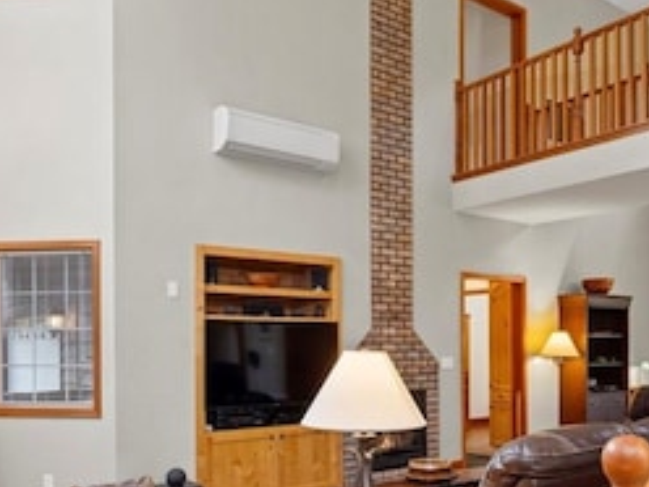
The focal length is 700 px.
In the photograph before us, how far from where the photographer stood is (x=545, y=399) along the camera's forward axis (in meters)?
7.50

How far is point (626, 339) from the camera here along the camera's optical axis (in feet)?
26.6

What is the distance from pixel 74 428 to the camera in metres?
5.01

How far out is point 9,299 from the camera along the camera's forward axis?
17.5 ft

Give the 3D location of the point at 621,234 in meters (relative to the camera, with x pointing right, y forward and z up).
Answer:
(3.82, 8.68, 0.10)

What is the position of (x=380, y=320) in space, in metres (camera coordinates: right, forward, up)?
(0.54, 6.34, -0.73)

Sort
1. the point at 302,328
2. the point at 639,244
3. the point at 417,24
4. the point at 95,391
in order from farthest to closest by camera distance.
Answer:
the point at 639,244 → the point at 417,24 → the point at 302,328 → the point at 95,391

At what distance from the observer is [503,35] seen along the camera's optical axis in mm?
8218

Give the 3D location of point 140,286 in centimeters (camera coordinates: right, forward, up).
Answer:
(-128, 518, -34)

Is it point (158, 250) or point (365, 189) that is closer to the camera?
point (158, 250)

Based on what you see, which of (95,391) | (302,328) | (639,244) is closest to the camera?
(95,391)

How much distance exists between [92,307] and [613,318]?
19.2 ft

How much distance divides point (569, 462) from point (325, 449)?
11.5 feet

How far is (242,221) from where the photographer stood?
5.72 metres

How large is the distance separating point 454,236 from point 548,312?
5.32 feet

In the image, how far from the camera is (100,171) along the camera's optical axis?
5220mm

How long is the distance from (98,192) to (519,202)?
3549 millimetres

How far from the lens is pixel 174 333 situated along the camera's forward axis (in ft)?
17.3

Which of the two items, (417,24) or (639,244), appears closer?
(417,24)

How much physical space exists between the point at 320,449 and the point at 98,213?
2.51 meters

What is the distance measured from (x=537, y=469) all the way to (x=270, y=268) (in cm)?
370

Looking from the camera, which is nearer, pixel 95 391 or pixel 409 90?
pixel 95 391

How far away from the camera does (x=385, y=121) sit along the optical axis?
6691 millimetres
